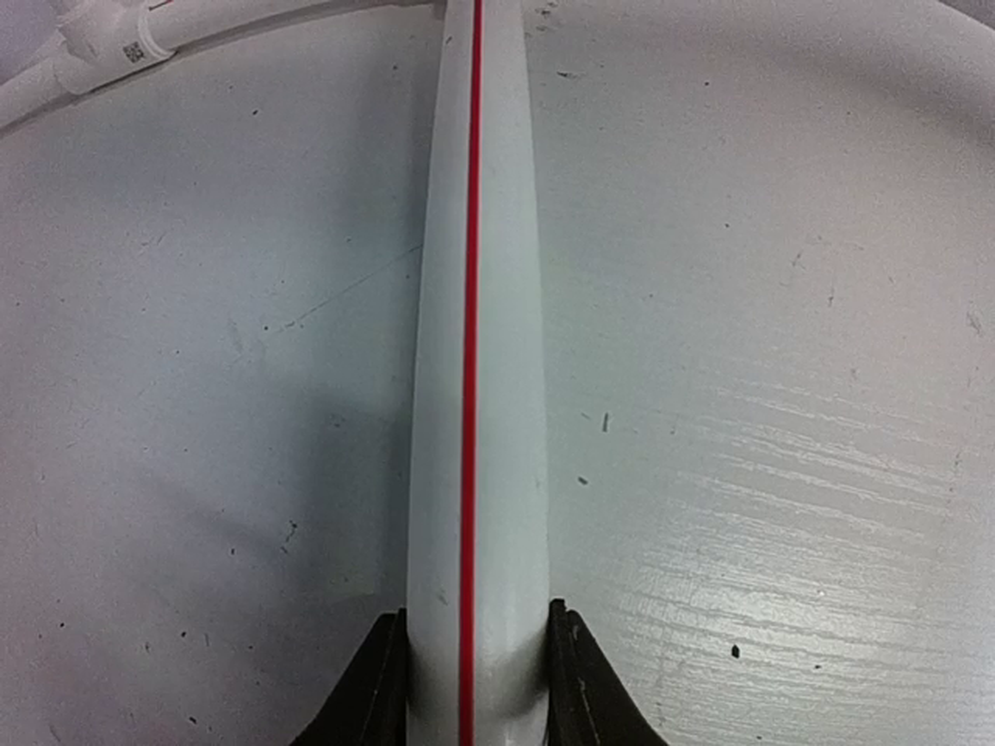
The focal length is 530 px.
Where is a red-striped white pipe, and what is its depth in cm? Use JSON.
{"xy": [478, 555], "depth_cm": 8.7}
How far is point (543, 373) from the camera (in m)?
0.11
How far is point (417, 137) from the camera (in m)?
0.15
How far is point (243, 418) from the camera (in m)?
0.12
